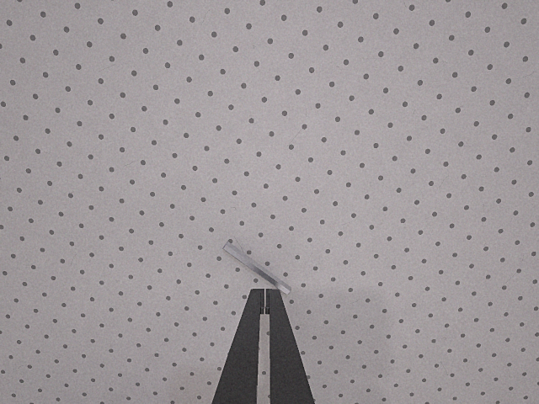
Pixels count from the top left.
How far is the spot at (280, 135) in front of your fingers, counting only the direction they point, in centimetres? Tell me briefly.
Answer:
Something like 1.0 cm.
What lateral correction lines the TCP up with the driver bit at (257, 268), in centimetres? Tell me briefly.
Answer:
About 0.5 cm to the left.
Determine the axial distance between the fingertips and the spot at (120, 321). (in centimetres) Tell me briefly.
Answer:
1.0 cm ahead.
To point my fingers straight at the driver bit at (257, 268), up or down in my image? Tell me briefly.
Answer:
Head up to aim at the driver bit at (257, 268).
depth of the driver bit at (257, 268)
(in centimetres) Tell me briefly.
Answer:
Roughly 17.0 cm from the viewpoint.
